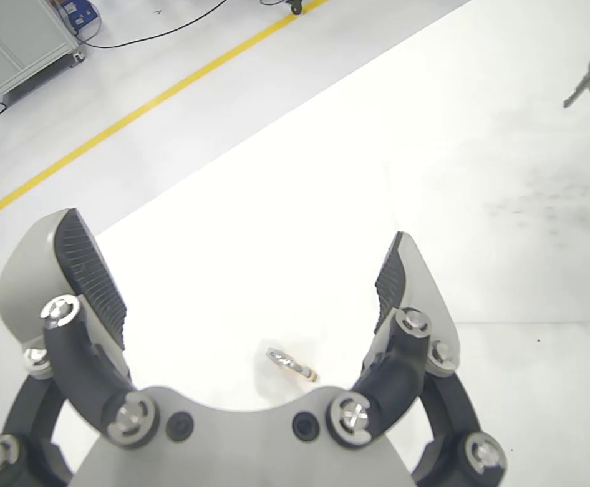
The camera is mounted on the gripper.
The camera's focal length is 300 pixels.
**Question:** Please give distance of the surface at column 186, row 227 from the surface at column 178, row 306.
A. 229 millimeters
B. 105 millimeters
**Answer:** B

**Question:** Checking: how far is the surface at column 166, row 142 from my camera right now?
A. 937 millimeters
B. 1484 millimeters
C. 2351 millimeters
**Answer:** B

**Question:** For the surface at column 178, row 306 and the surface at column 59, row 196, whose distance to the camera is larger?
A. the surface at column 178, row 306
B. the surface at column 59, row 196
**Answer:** B

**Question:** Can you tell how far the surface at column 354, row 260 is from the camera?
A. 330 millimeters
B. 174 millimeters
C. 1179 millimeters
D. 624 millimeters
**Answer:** A

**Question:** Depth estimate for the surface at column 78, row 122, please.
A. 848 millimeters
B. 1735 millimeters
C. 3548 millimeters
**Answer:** B

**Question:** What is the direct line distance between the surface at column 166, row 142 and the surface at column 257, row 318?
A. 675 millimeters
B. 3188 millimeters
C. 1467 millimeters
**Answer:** C

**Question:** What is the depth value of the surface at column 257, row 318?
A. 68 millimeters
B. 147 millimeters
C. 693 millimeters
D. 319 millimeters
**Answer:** D

